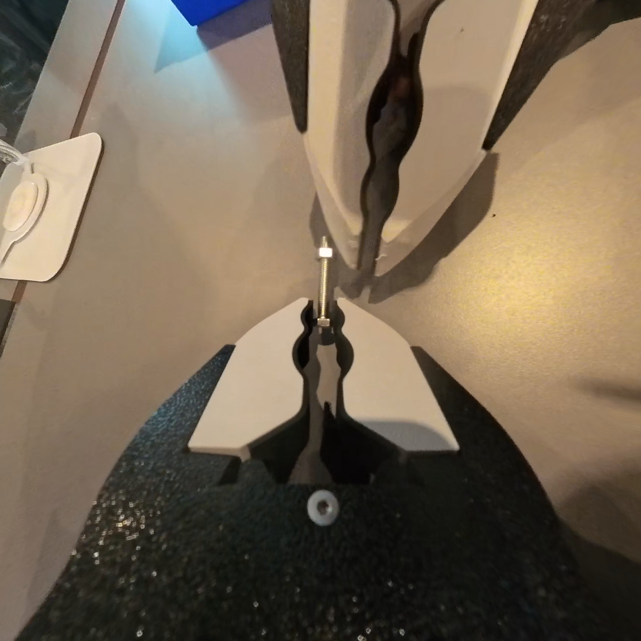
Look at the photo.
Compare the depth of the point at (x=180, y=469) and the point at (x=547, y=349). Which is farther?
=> The point at (x=547, y=349).
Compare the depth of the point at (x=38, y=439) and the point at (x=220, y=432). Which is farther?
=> The point at (x=38, y=439).
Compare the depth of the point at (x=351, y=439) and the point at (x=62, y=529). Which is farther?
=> The point at (x=62, y=529).
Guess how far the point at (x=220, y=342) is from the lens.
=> Around 174mm.
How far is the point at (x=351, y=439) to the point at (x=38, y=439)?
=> Around 295mm.
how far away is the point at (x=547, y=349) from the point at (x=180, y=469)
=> Around 135mm.
